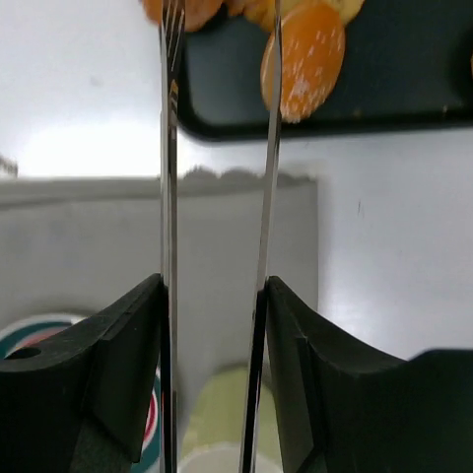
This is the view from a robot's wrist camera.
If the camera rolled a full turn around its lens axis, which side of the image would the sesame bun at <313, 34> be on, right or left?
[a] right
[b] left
a
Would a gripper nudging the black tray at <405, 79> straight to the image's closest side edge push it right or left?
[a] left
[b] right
b
